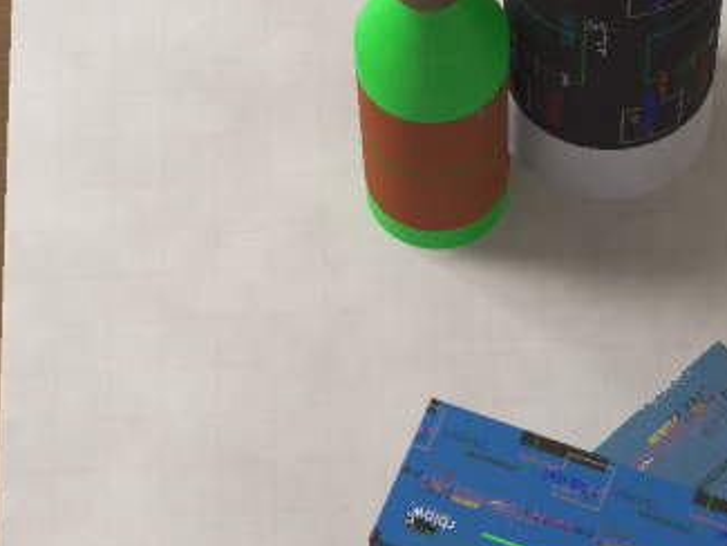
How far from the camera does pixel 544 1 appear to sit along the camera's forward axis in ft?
3.931

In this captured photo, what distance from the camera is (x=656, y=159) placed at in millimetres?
1289

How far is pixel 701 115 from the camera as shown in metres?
1.291

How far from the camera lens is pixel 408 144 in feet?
4.038

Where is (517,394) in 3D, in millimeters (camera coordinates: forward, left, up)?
(1266, -63, -50)

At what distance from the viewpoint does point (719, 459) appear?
1.216 m

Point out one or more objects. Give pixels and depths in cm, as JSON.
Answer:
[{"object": "bottle", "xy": [432, 95], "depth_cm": 119.8}]

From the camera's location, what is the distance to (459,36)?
118.8 cm

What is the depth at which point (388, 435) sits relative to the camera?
1.259 meters

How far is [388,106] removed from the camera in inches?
47.76
